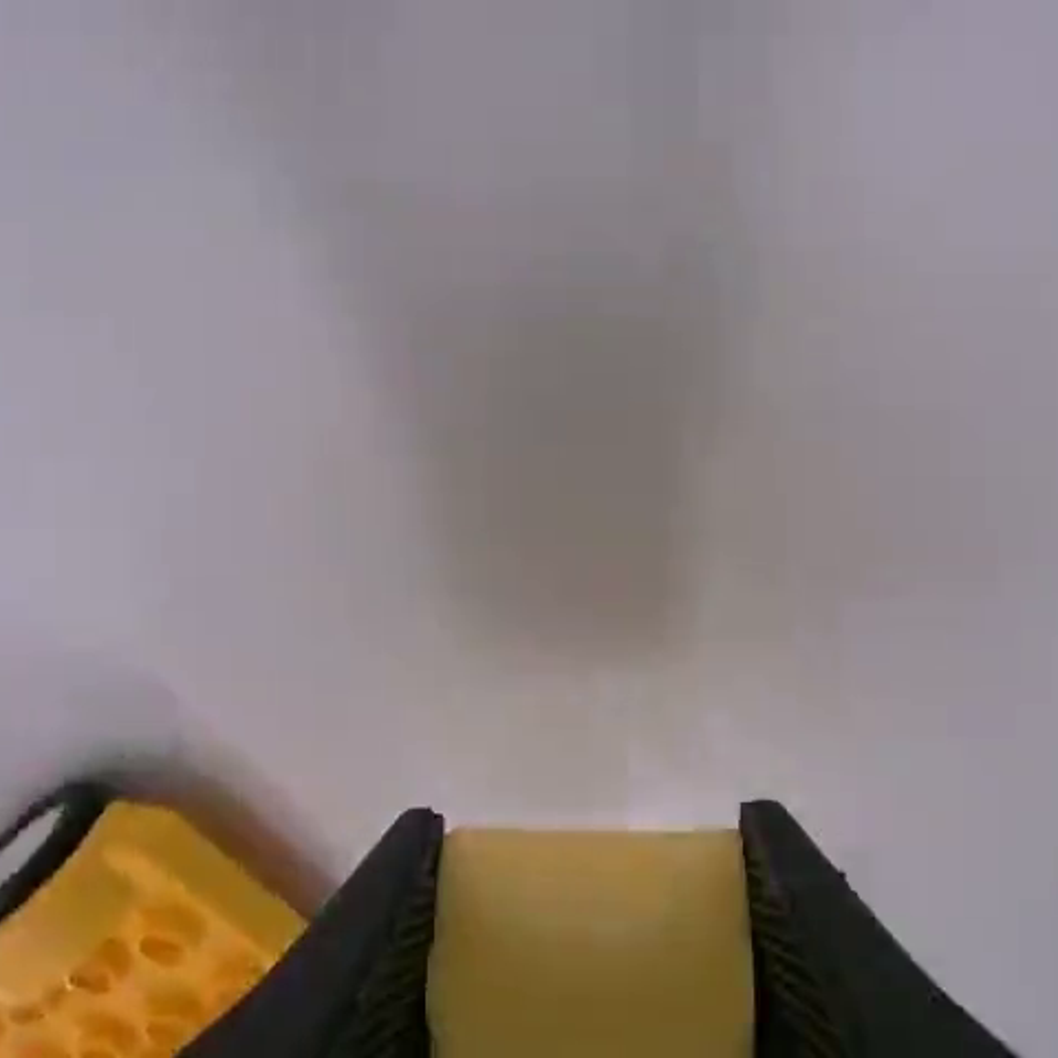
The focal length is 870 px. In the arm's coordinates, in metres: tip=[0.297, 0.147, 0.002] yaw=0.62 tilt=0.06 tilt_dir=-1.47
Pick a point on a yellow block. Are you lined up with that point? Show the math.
Yellow block: pixel (594, 951)
Spot straight below the gripper: (601, 855)
Gap right in the image: about 0.000 m
Gap up in the image: about 0.001 m
Image right, in the arm's axes = (cos(yaw), sin(yaw)) = (cos(0.62), sin(0.62)) = (0.814, 0.581)
Image up, in the arm's axes = (-sin(yaw), cos(yaw)) = (-0.581, 0.814)
Move = gap right * image right + gap up * image up = 0.000 * (0.814, 0.581) + 0.001 * (-0.581, 0.814) = (-0.001, 0.001) m
Target = tip + move = (0.297, 0.147) + (-0.001, 0.001) = (0.296, 0.148) m
Distance to move = sqrt((-0.001)^2 + 0.001^2) = 0.001 m
Lined up (within 0.02 m)? 0.001 < 0.02, so yes
